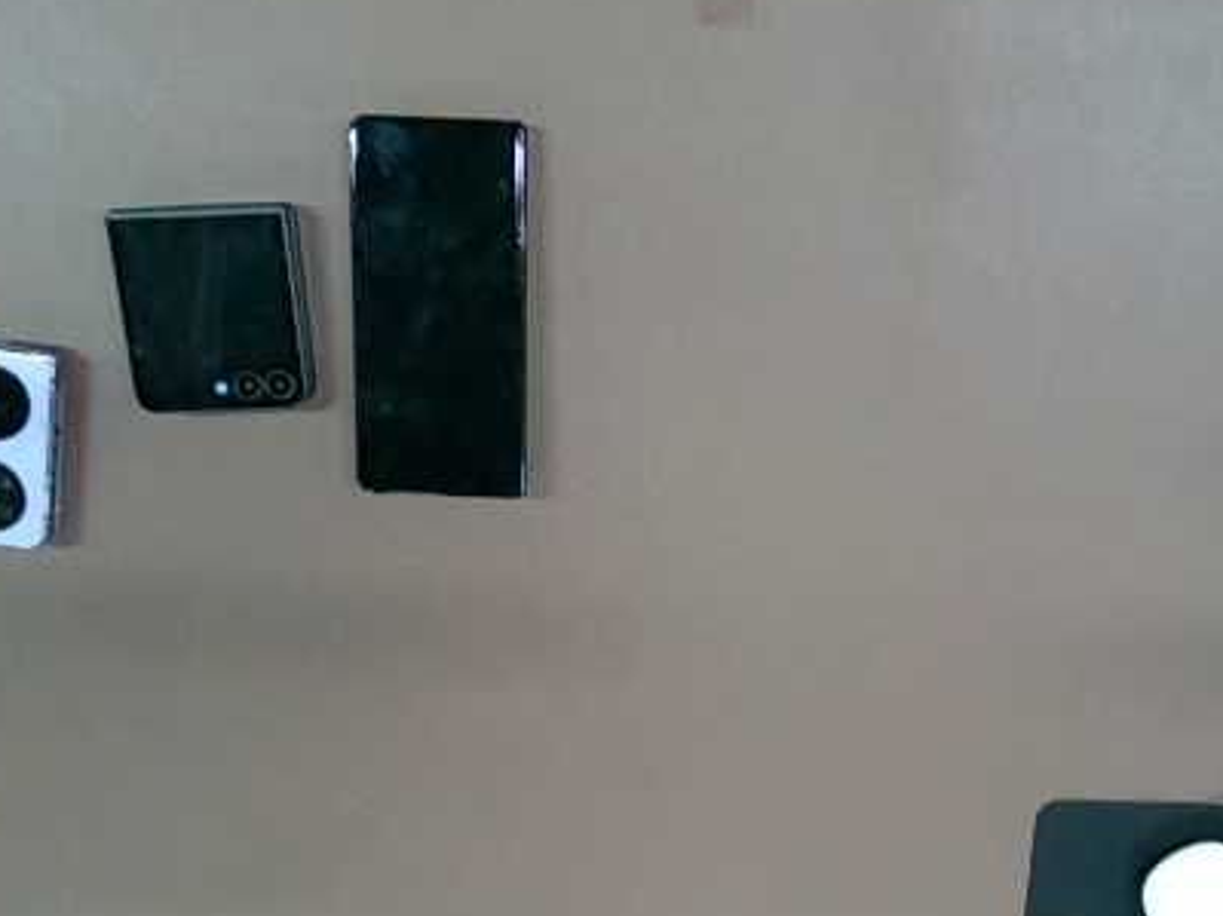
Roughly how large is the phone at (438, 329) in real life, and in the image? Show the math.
True size ≈ 15.4 cm
Edge pixels: (438, 121), (438, 491)
Size in pixels = 491 − 121 = 370 px
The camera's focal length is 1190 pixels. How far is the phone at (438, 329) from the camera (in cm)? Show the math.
Depth = focal length × true size / size in pixels = 1190 × 15.4 / 370 = 49.5 cm
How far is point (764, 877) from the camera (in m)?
0.57
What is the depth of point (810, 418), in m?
0.52
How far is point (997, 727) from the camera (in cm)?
56.0
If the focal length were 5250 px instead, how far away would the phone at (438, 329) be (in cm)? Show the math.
Depth = focal length × true size / size in pixels = 5250 × 15.4 / 370 = 218.5 cm
